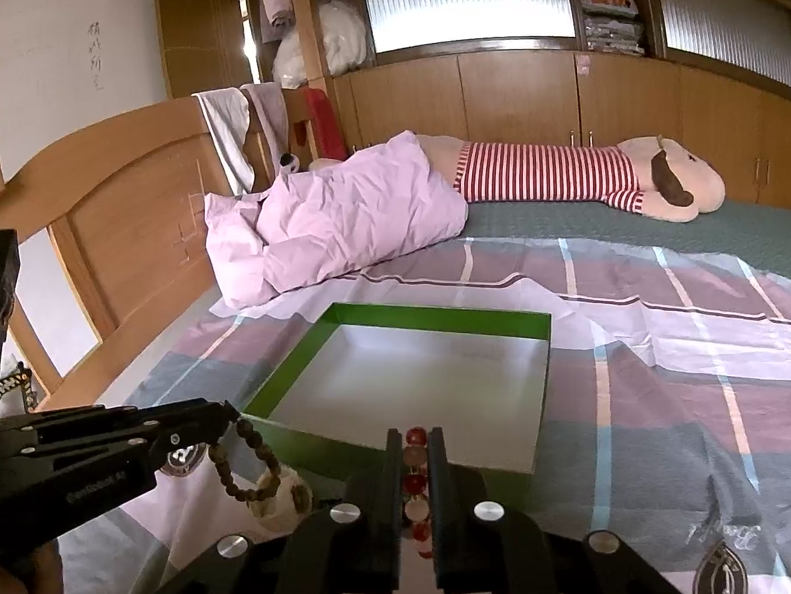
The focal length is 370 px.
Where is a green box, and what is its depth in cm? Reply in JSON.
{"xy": [330, 403], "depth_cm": 42.8}
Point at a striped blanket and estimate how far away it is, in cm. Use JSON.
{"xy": [706, 414], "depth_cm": 31.3}
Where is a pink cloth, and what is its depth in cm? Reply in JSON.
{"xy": [360, 212], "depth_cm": 69.0}
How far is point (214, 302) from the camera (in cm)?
72.3
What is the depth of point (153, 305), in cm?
57.5
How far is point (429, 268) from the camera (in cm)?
67.8
